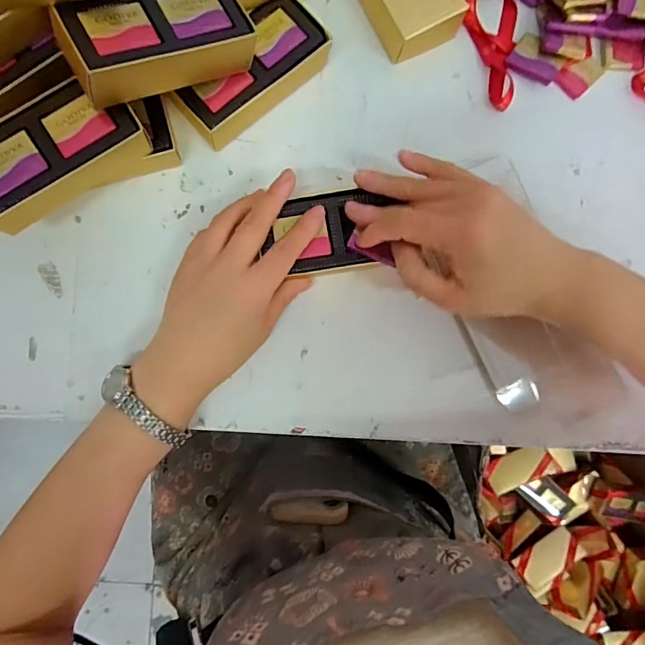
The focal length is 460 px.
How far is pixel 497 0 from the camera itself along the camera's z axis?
382 mm

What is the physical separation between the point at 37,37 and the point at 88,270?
154 millimetres

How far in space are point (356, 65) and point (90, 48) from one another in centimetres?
20.4

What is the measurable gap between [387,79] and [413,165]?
108 millimetres

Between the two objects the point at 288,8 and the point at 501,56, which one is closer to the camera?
the point at 288,8

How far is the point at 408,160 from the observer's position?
31.0 cm

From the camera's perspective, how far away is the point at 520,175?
0.372 m

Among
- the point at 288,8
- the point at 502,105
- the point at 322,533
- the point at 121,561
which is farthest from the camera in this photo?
the point at 121,561

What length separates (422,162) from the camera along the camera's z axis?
0.309 metres

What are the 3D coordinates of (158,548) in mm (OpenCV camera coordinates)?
(-199, 270, 534)

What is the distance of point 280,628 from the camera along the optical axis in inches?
10.49

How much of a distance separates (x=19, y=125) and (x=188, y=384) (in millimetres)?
199

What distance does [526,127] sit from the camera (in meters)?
0.375

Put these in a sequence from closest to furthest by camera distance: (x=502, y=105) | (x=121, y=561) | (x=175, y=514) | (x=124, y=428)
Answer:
(x=124, y=428), (x=502, y=105), (x=175, y=514), (x=121, y=561)

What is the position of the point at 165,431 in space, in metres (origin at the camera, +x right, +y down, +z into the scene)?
(-0.105, 0.072, 0.295)

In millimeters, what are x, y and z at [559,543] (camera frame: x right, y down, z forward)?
(429, 406, 901)

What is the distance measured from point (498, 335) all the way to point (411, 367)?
0.223 feet

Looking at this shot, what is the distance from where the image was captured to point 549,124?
1.242ft

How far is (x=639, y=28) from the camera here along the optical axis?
0.381 m

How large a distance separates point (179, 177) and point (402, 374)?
0.751 ft

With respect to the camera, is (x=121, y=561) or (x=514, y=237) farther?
(x=121, y=561)

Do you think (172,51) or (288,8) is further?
(288,8)

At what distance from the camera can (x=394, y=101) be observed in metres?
0.369
